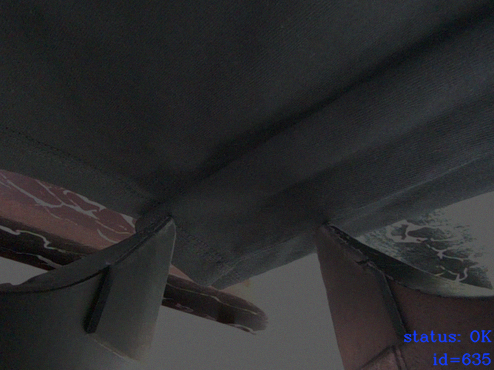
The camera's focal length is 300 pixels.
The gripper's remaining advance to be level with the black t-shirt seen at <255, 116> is 0.6 in.
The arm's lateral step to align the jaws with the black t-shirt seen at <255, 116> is 0.2 in to the right.
